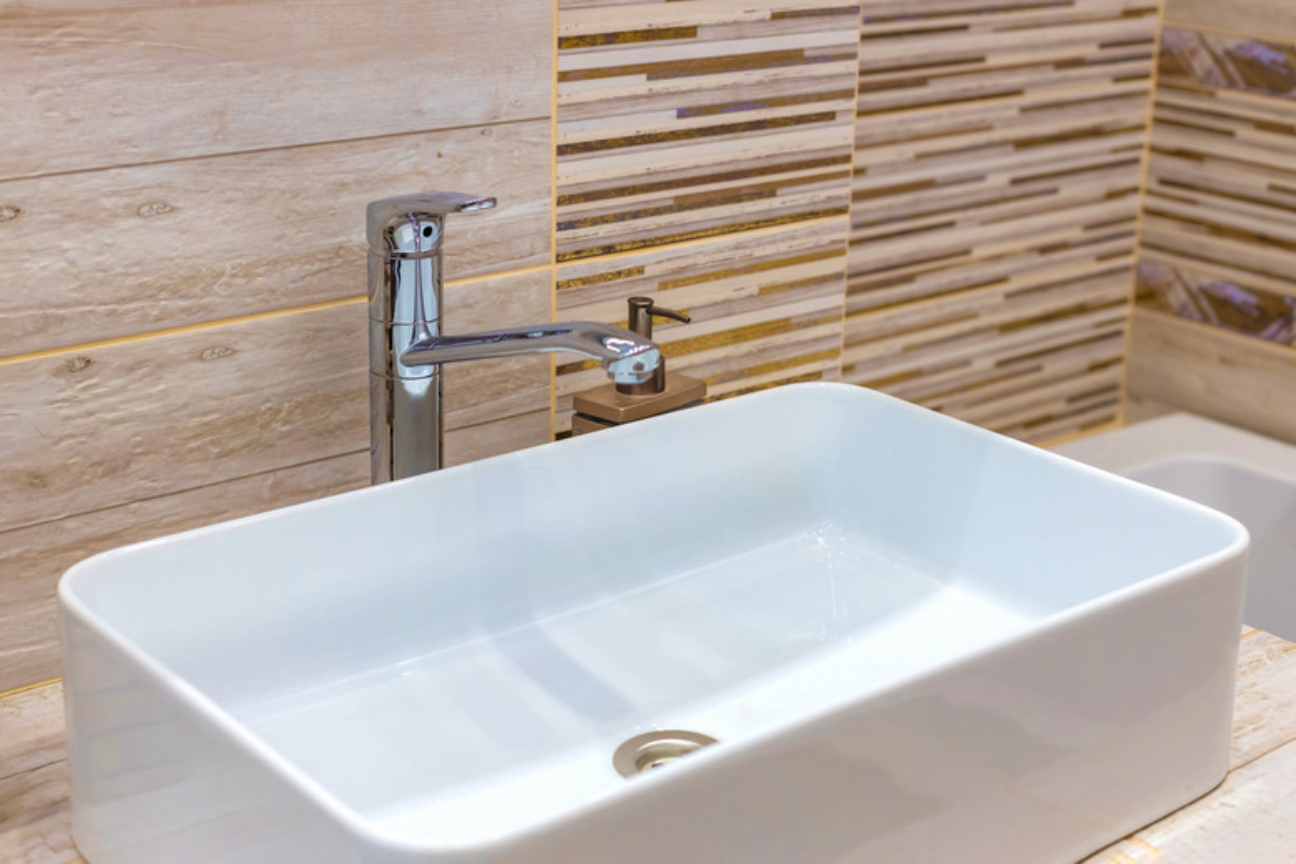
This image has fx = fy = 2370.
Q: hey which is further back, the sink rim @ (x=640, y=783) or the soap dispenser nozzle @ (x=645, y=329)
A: That's the soap dispenser nozzle.
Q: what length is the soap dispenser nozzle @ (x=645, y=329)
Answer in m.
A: Somewhere around 0.07 m.
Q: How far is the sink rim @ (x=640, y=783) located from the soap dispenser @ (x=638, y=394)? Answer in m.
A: My estimate is 0.48 m.
